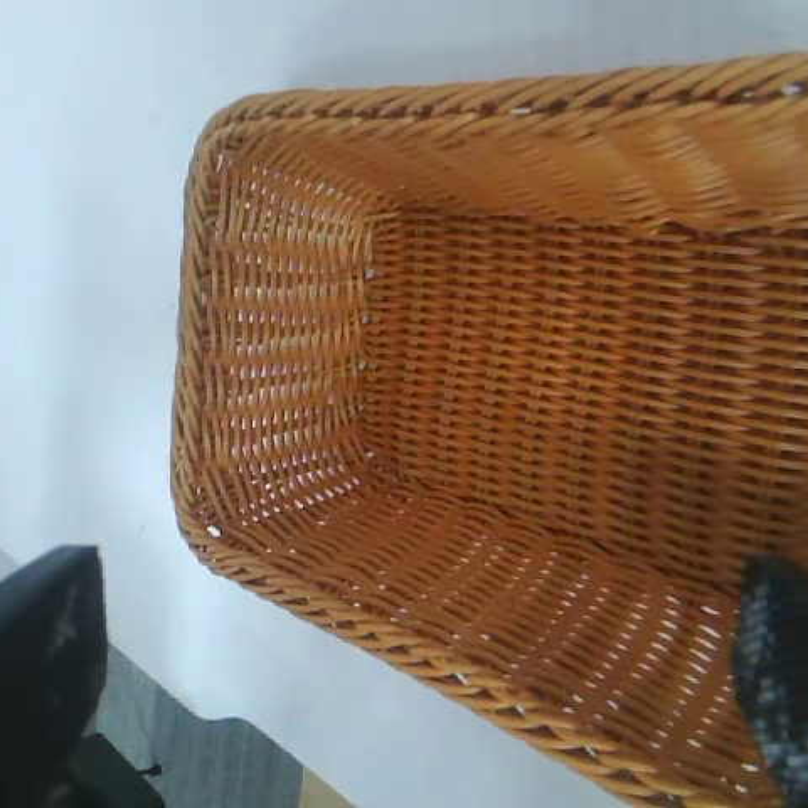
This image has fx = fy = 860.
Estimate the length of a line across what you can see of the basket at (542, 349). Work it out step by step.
Real span ≈ 18.9 cm
Edges: (563, 78), (563, 760)
Span in the image = 760 − 78 = 682 px
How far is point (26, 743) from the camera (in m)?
0.10
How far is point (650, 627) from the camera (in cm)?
28.9
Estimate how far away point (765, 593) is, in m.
0.11
